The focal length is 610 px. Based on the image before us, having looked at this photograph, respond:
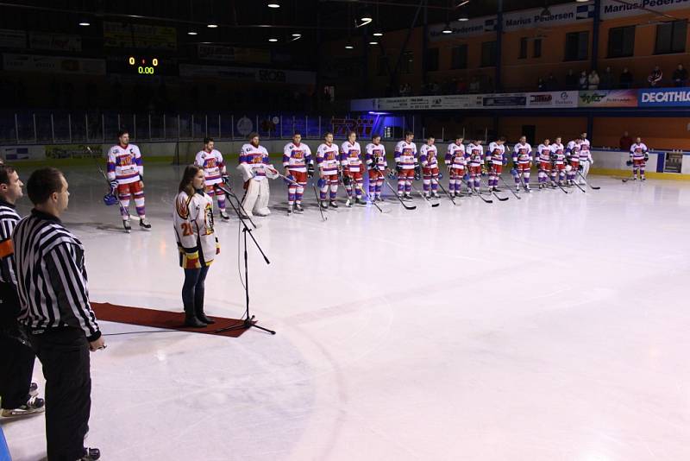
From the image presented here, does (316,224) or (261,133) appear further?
(261,133)

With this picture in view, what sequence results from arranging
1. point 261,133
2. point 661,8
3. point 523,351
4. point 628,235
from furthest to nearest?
1. point 261,133
2. point 661,8
3. point 628,235
4. point 523,351

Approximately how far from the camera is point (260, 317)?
546cm

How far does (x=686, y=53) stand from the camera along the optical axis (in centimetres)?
2053

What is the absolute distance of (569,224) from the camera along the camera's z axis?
10.5 meters

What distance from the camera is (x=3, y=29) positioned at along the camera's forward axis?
2311 centimetres

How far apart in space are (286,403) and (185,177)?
2041 mm

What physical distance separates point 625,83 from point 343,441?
20.8 m

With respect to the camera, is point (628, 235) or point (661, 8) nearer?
point (628, 235)

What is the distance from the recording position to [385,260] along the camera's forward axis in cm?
770

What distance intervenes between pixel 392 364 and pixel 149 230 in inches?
252

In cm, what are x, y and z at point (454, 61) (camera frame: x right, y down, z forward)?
(508, -786, 2861)

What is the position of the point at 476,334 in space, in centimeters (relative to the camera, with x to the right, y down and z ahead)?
(109, 86, 507)

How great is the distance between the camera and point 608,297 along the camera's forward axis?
620 cm

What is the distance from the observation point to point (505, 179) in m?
18.1

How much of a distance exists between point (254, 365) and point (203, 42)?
23.2 metres

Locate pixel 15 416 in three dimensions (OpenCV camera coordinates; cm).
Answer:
(-191, 108, 356)

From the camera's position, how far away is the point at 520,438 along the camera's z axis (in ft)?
11.2

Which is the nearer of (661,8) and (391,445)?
(391,445)

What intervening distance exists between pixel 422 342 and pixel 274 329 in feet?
4.04

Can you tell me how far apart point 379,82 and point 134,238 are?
80.8 ft

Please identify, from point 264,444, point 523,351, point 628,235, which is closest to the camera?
point 264,444

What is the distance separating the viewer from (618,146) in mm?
22062
